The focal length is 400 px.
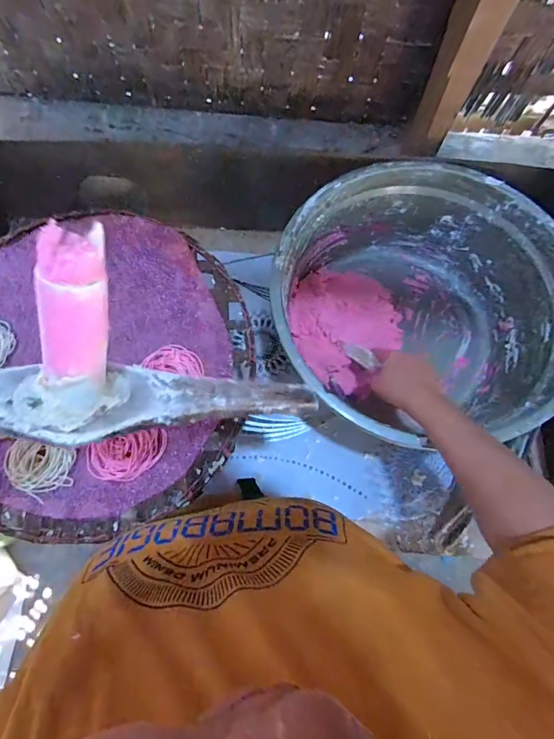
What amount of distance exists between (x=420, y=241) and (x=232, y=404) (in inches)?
23.24

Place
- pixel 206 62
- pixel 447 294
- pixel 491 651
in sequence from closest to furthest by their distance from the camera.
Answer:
pixel 491 651, pixel 206 62, pixel 447 294

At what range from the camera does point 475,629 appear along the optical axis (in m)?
0.23

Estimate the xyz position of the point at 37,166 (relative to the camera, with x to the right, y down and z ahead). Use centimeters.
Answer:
(-37.6, -31.6, 59.5)

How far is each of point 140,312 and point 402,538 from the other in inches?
19.44

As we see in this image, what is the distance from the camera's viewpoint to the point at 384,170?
1.950 ft

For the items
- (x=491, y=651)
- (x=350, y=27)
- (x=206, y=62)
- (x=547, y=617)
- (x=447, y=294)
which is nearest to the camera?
(x=491, y=651)

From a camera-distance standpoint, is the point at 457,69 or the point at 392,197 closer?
the point at 457,69

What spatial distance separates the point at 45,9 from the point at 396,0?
1.607 feet

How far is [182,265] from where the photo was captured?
1.587ft

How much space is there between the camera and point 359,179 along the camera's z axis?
1.933 feet

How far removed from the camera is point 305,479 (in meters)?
0.62

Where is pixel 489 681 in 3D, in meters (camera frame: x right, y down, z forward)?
(0.100, 0.149, 0.198)

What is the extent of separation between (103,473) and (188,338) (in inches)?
6.81

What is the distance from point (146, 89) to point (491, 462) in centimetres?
76.0

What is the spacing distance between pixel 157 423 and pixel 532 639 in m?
0.24

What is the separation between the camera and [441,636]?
22.4 cm

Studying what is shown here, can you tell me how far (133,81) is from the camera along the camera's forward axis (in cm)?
65.0

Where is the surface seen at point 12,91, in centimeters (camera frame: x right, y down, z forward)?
(-48.3, -50.6, 68.8)

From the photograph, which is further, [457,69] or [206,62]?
[206,62]

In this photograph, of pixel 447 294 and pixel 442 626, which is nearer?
pixel 442 626

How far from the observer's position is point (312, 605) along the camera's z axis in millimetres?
251

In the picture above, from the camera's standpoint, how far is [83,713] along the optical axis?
20.6 cm
